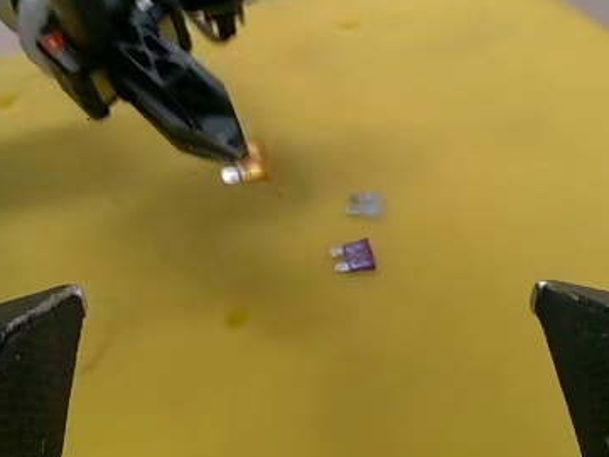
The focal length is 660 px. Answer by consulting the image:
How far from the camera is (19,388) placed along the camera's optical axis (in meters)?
0.074

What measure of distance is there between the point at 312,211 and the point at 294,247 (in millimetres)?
27

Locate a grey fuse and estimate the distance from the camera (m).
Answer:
[366, 204], 0.343 m

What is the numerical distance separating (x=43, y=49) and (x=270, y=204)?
13.1 cm

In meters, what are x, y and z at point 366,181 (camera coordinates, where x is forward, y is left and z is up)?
(0.358, -0.033, 0.024)

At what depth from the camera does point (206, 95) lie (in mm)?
266

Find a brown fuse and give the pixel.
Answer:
[247,169]

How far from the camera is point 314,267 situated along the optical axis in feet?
1.026

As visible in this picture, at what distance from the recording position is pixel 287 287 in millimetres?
303

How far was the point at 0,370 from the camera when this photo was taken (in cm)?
6.8

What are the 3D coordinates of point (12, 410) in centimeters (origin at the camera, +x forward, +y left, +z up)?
(7.1, 3.2, -2.0)

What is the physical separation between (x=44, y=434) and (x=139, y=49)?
0.698ft

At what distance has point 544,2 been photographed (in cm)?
52.6

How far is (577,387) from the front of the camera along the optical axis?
0.312 feet

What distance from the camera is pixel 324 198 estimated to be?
13.71 inches

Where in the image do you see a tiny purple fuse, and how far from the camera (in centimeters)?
(351, 255), 31.6 centimeters
